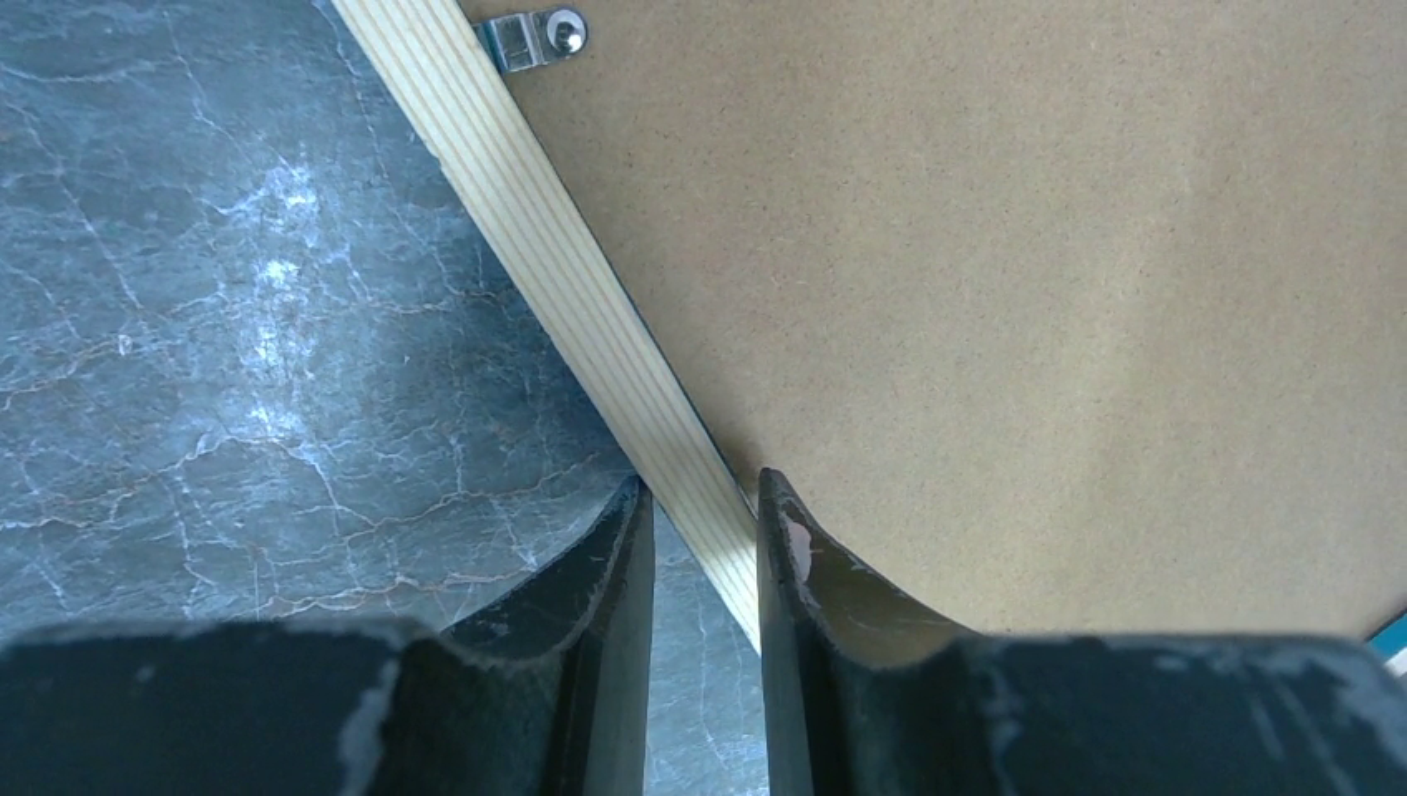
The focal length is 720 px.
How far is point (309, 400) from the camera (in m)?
0.129
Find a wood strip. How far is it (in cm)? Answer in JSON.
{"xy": [417, 37], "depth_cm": 10.6}
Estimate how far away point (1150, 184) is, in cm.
16.5
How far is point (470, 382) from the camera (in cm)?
13.7
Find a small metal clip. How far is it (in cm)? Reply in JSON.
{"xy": [530, 40], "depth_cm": 11.6}
